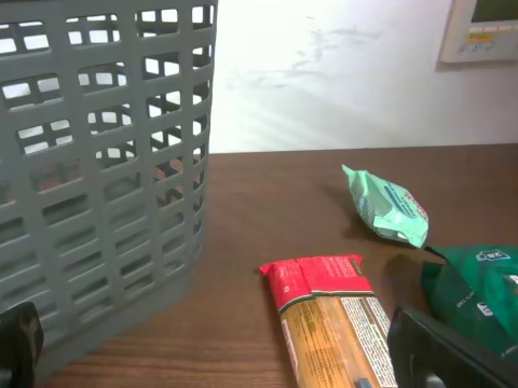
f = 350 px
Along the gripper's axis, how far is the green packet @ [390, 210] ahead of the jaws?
The green packet @ [390, 210] is 253 mm ahead.
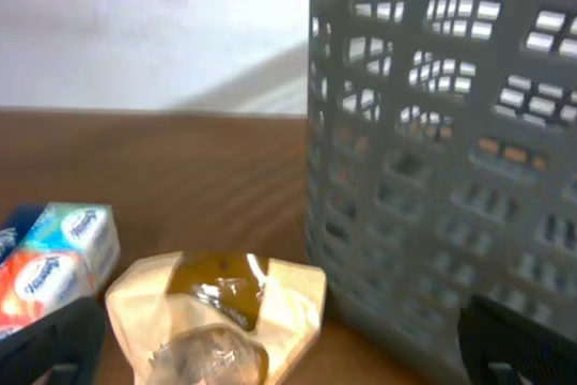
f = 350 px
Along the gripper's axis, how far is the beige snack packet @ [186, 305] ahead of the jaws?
The beige snack packet @ [186, 305] is 97 mm ahead.
